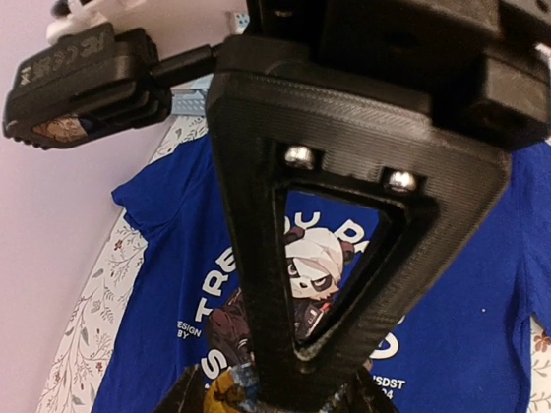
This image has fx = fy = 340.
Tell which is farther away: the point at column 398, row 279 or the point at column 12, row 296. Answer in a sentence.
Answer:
The point at column 12, row 296 is farther.
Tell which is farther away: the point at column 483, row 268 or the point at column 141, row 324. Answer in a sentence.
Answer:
The point at column 141, row 324 is farther.
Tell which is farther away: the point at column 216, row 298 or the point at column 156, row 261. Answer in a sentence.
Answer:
The point at column 156, row 261 is farther.
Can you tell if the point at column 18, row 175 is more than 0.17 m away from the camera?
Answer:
Yes.
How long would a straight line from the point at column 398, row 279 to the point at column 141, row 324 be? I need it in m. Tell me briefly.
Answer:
Roughly 0.393 m.
